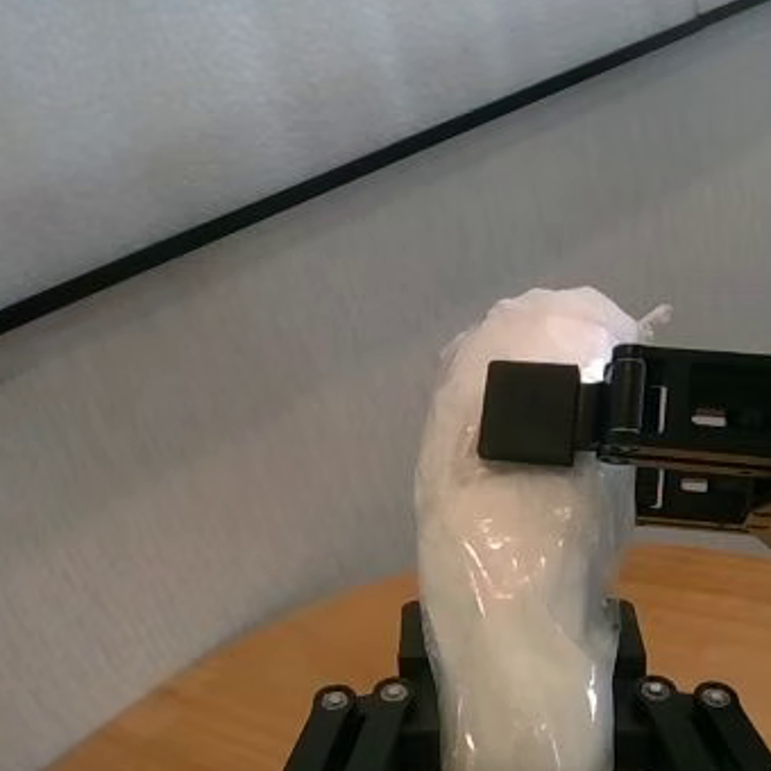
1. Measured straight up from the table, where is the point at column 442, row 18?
It's 31.1 cm up.
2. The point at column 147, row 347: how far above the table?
It's 19.4 cm up.
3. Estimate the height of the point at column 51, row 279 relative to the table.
It's 25.3 cm up.
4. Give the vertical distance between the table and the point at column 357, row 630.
It's 0.0 cm up.
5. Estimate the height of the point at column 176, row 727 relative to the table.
Its height is 0.0 cm.
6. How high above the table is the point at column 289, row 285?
Its height is 19.0 cm.
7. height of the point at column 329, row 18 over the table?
Its height is 33.1 cm.
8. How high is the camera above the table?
It's 32.9 cm up.
